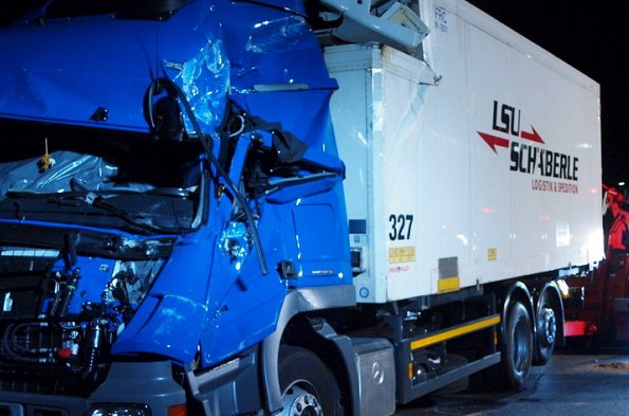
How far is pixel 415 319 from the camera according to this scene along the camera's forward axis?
8.18 metres

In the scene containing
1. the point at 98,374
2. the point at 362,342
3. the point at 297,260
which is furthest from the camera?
the point at 362,342

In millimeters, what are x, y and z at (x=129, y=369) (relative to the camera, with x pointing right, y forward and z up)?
(-946, 4739, -829)

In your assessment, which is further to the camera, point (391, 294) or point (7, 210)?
point (391, 294)

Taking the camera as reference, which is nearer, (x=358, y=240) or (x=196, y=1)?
(x=196, y=1)

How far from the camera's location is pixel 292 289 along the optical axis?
5.76 meters

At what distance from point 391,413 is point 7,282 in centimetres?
317

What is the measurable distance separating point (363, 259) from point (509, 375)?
12.6 feet

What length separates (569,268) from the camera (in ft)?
39.0

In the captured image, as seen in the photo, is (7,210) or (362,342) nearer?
(7,210)

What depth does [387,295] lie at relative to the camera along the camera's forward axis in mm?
6884

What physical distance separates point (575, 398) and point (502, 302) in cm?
127

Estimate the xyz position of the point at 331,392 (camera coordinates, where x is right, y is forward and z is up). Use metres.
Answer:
(0.12, 6.35, -1.28)

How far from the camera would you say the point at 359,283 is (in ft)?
22.7

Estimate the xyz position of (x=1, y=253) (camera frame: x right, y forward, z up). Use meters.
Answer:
(-1.77, 5.31, -0.26)

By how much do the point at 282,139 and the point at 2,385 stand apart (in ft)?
6.96

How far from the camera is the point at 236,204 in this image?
17.4 ft

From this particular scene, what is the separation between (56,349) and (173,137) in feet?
4.29

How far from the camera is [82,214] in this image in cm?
511

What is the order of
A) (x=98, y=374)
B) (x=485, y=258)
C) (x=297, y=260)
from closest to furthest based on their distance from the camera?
(x=98, y=374) < (x=297, y=260) < (x=485, y=258)

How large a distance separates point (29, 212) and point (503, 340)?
6019 millimetres

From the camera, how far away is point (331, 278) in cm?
626

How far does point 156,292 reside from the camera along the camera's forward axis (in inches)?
189
